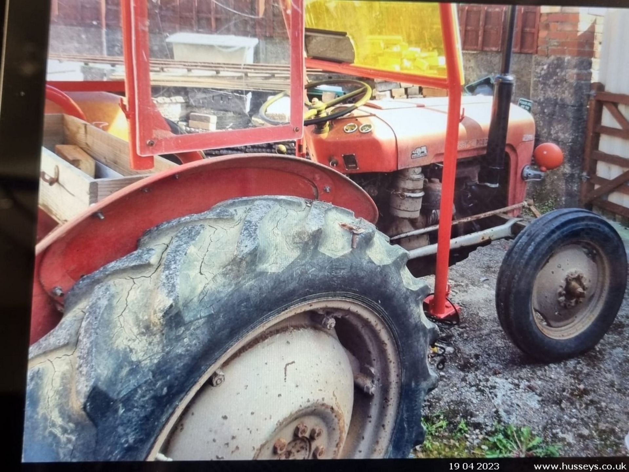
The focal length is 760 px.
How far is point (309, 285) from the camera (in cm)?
206.4
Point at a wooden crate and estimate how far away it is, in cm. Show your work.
Position in the image: (77, 181)
Opposite edges: (41, 176), (175, 164)
Size in pixels = sqrt((175 - 41)^2 + (176 - 164)^2) = 135 px
Actual size: about 39.2 cm
Depth = focal length * actual size / size in pixels = 760 * 39.2 / 135 = 220.7 cm
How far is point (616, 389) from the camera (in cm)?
249.5
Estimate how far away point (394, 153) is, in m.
2.717
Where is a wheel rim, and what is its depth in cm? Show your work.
Position in the image: (294, 391)
Opposite edges: (149, 455), (396, 355)
Size in pixels = sqrt((396 - 149)^2 + (455 - 355)^2) = 266 px
Actual size: about 75.0 cm
Depth = focal length * actual size / size in pixels = 760 * 75.0 / 266 = 214.3 cm
